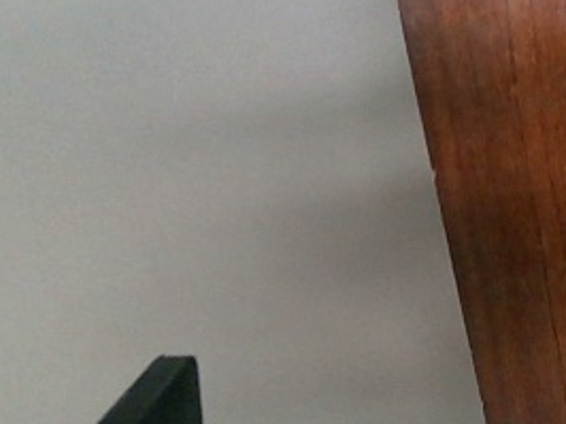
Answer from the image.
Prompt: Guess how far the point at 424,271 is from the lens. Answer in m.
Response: 0.563 m

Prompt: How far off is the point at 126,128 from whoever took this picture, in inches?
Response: 22.2 in

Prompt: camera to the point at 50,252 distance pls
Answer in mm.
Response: 605 mm

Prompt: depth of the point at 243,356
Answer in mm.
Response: 609 mm

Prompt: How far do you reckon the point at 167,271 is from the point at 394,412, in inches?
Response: 7.4 in

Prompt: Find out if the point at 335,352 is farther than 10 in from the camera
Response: yes

